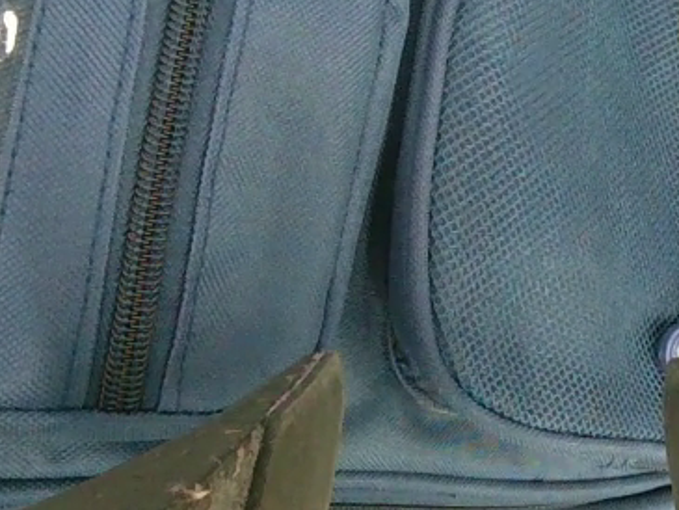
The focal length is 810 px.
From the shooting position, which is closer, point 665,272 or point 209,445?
point 209,445

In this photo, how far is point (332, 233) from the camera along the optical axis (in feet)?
0.560

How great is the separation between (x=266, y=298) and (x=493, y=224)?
54 millimetres

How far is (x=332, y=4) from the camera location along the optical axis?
0.538 feet

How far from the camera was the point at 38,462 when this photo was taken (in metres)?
0.168

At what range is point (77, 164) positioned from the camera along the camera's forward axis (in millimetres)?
155

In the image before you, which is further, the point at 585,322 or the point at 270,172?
the point at 585,322

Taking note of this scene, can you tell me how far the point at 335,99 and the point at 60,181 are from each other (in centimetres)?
5.3

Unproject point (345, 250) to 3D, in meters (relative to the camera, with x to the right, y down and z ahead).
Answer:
(0.002, -0.001, 0.172)

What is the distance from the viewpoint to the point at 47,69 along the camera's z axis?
0.502 feet

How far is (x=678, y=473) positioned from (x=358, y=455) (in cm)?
8.5

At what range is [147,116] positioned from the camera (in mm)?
157

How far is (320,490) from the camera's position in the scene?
135mm

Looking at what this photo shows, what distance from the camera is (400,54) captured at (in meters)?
0.173

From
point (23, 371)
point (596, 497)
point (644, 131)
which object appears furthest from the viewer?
point (596, 497)

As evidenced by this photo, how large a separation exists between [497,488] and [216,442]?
5.45 inches

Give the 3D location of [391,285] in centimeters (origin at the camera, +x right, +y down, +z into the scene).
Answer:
(1.2, 0.7, 17.9)
